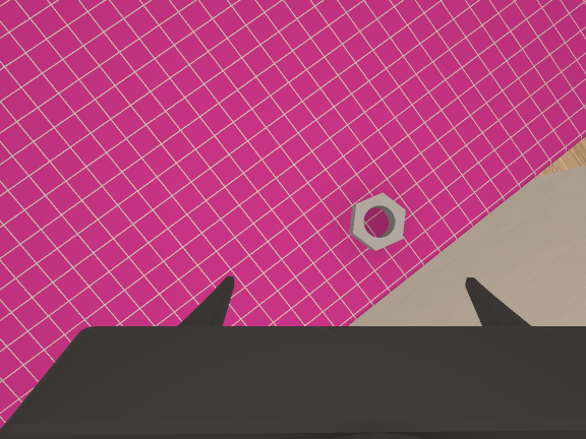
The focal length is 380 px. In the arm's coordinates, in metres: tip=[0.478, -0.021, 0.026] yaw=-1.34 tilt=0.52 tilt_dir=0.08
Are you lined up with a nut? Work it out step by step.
Nut: pixel (392, 215)
Where the gripper would land: (329, 263)
Error right in the picture ≈ 0.039 m
Error up in the picture ≈ 0.031 m
Picture right, in the arm's axes = (cos(yaw), sin(yaw)) = (cos(-1.34), sin(-1.34)) = (0.229, -0.973)
Picture up, in the arm's axes = (-sin(yaw), cos(yaw)) = (0.973, 0.229)
Move = error right · picture right + error up · picture up = 0.039 · (0.229, -0.973) + 0.031 · (0.973, 0.229) = (0.039, -0.031) m
Target = tip + move = (0.478, -0.021) + (0.039, -0.031) = (0.517, -0.052) m
Length of the move = √(0.039² + (-0.031)²) = 0.050 m
Lined up (within 0.02 m)? 0.050 ≥ 0.02, so no
